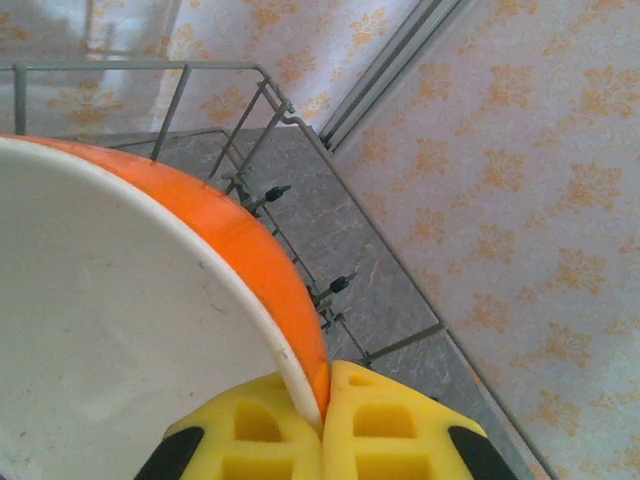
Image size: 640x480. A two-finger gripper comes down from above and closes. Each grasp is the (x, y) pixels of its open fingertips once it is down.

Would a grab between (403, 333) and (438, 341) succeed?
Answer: Yes

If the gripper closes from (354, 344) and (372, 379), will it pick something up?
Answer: Yes

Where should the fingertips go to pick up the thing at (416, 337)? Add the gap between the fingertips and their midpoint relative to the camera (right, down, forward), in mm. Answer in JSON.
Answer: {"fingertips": [[406, 326], [423, 353]], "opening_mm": 29, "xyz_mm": [84, 95, 361]}

